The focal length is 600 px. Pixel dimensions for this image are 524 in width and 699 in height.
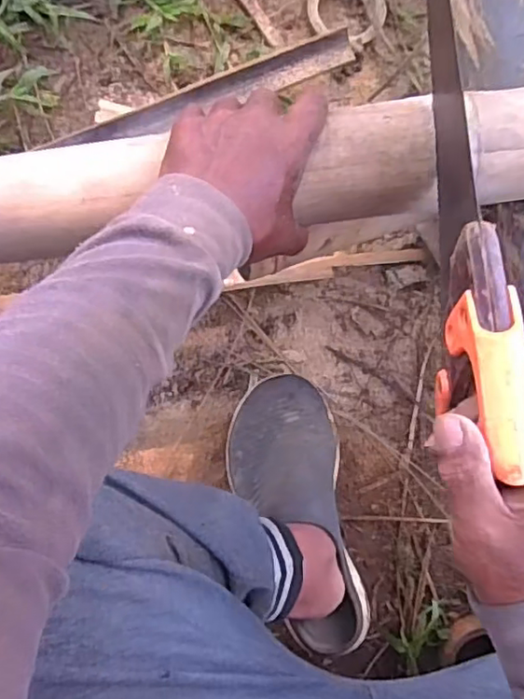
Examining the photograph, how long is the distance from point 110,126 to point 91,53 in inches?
3.54

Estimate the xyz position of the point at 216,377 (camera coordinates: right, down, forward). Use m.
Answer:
(-0.047, 0.030, 0.626)

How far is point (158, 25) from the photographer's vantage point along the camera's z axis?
65.2cm

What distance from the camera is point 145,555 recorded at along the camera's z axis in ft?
1.132

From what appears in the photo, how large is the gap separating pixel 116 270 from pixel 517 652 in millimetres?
290

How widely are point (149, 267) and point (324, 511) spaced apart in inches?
12.71

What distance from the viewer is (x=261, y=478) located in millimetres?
569

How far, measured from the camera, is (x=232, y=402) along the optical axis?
624mm

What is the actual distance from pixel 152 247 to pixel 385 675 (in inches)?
19.80

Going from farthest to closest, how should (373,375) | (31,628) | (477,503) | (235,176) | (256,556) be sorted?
(373,375), (256,556), (235,176), (477,503), (31,628)

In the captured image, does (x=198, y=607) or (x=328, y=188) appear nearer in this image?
(x=198, y=607)

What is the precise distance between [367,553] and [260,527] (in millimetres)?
185

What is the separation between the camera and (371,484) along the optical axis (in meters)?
0.619

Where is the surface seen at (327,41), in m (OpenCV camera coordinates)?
(0.068, -0.316, 0.634)

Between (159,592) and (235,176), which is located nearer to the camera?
(159,592)

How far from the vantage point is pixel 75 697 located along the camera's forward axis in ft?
0.965

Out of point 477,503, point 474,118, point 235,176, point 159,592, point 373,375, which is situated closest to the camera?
point 477,503

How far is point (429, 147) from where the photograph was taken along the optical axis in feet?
1.357

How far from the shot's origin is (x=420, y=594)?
1.979 ft

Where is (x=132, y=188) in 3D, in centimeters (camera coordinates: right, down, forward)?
(-8.9, -11.0, 42.0)

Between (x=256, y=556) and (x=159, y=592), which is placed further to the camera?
(x=256, y=556)

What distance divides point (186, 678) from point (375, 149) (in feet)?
1.150

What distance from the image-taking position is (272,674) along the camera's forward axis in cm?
37.2
